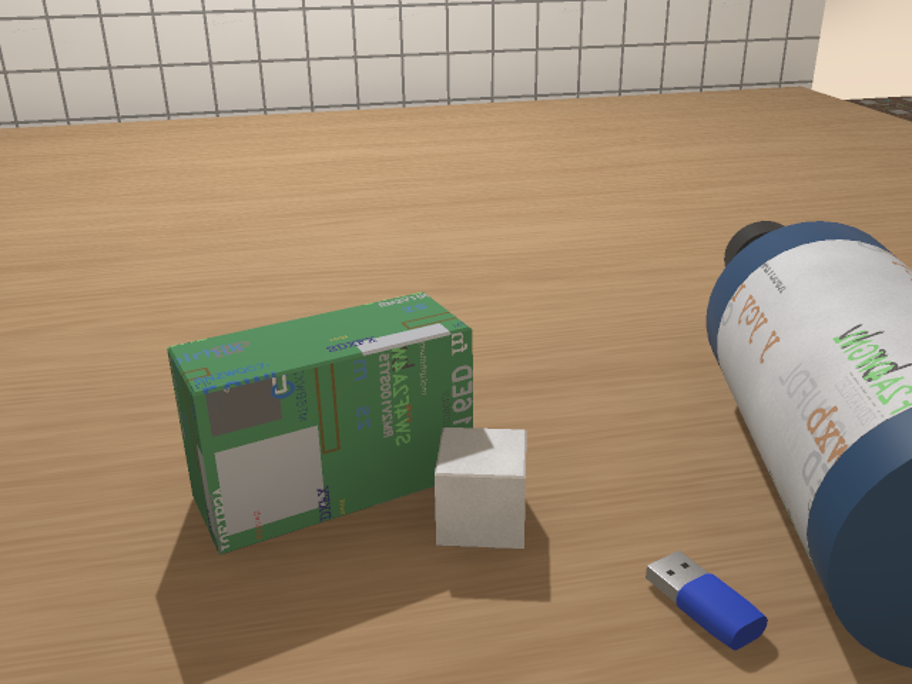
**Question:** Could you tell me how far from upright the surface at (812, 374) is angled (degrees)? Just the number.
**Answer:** 37

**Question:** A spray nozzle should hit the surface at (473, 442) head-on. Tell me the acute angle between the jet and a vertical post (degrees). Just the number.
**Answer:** 0

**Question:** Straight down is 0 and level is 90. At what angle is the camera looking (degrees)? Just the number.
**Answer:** 64

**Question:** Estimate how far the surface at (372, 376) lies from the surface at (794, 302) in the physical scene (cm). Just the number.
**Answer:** 12.5

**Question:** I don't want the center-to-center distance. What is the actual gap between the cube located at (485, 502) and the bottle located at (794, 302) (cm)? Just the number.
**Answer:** 6.6

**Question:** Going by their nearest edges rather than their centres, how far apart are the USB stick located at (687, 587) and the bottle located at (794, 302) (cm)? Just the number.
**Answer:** 1.6

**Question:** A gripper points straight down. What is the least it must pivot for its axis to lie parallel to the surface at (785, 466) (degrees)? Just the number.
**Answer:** 1

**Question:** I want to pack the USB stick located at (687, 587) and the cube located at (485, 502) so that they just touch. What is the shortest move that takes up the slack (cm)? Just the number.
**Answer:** 3.5

